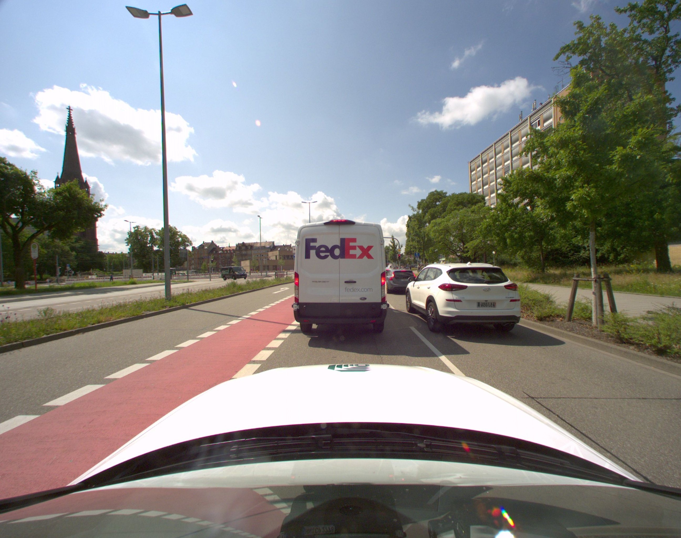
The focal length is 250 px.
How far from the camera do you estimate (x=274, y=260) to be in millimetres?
79554

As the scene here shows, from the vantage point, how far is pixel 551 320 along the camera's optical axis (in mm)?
6515

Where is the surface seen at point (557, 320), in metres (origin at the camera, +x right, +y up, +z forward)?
(5.36, -1.33, 6.45)

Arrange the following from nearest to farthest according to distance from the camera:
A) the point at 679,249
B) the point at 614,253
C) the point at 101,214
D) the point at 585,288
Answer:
1. the point at 585,288
2. the point at 679,249
3. the point at 614,253
4. the point at 101,214

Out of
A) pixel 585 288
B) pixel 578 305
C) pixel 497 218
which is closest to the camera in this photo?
pixel 578 305

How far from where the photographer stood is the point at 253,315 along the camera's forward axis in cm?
847

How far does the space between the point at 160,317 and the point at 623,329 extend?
1157 centimetres

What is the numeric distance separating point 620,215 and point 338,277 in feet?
55.3

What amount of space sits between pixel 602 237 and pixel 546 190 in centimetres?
1362

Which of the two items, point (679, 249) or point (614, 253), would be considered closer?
point (679, 249)

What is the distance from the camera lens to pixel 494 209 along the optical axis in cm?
1887

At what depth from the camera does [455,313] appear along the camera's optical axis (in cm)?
545

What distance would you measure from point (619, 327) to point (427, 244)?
49.4ft

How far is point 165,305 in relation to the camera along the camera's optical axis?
9777 mm

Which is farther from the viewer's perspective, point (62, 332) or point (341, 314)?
point (62, 332)

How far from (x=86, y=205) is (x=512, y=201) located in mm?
36236

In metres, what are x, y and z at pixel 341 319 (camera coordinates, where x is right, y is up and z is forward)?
(-0.08, -1.05, 5.17)

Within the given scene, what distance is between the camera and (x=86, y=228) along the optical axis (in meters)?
24.1

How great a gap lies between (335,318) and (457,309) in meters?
2.59

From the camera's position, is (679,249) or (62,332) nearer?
(62,332)

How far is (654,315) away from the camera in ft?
14.2

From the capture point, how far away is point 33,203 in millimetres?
21575

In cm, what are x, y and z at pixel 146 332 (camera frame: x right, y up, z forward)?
(-488, -157, 625)
